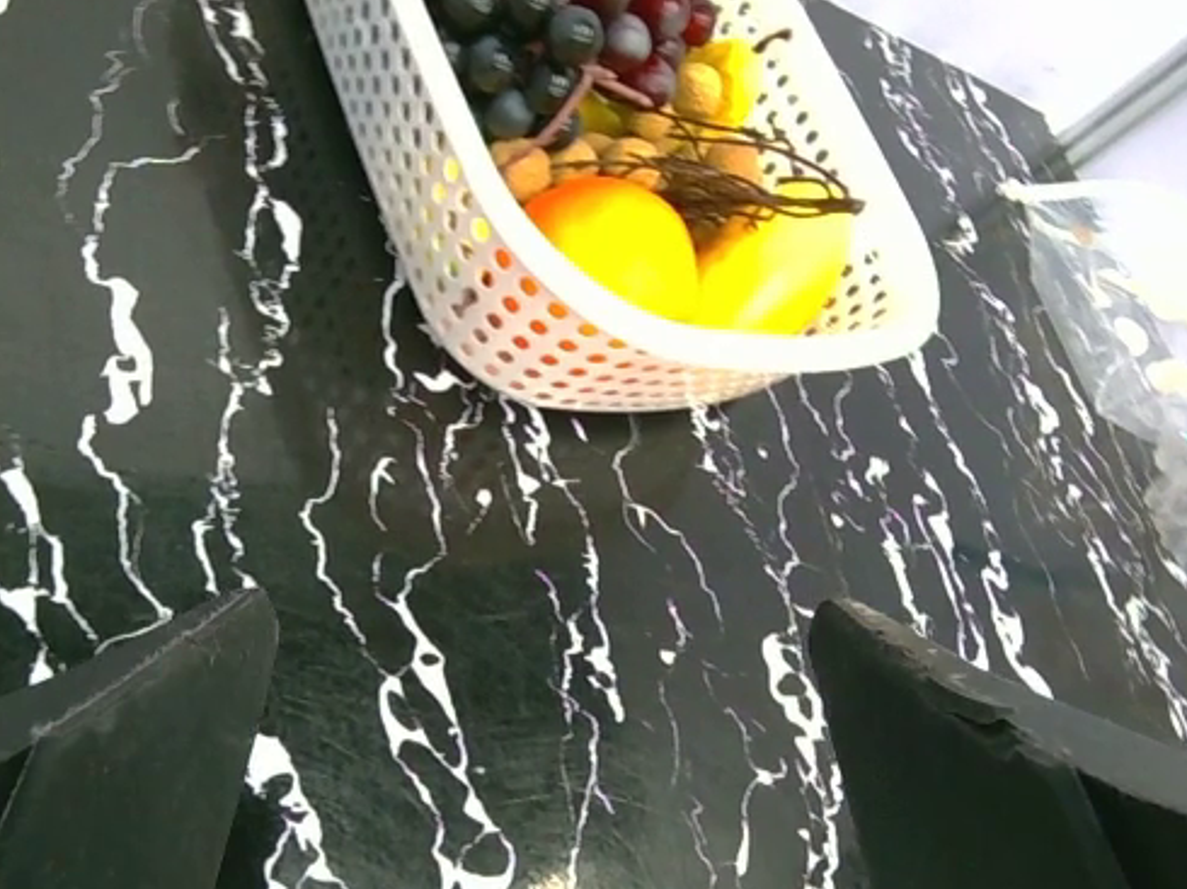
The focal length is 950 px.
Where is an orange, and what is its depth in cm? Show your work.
Location: (623, 236)
Endpoints: (569, 182), (696, 309)
Apparent size = √((696 − 569)² + (309 − 182)²) = 180 px
Actual size ≈ 6.4 cm
Depth = focal length × actual size ÷ apparent size = 950 × 6.4 ÷ 180 = 33.8 cm
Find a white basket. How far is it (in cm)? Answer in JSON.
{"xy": [514, 313], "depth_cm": 30.7}
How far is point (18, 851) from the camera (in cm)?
8.0
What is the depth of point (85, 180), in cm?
30.8
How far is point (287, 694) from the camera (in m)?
0.271
